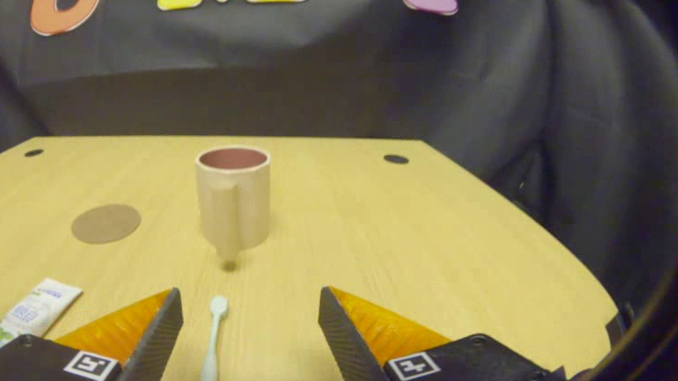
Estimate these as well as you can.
From the camera, how far is the single cup @ (234, 196)?
A. 25 cm
B. 6 cm
C. 12 cm
A
How far apart, point to point, are the single cup @ (234, 196) and the desk @ (446, 240)?
A. 53 cm
B. 13 cm
C. 6 cm
D. 26 cm
D
How far from the surface at (353, 240) is the surface at (160, 341)?
A. 44 cm
B. 15 cm
C. 26 cm
C
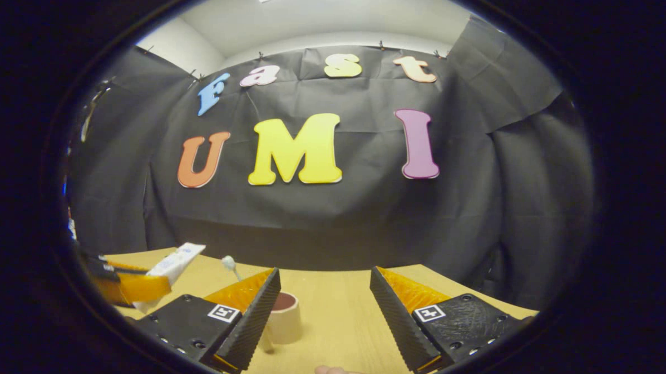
From the camera, how far is the surface at (342, 133)?
A. 65 cm
B. 125 cm
A
How far apart, point to point, are the surface at (403, 195) and the surface at (258, 241)?
A. 29 cm
B. 55 cm
C. 203 cm
D. 106 cm
B
How far from the surface at (308, 280) is the surface at (411, 195)?
A. 46 cm
B. 11 cm
C. 18 cm
D. 29 cm
A
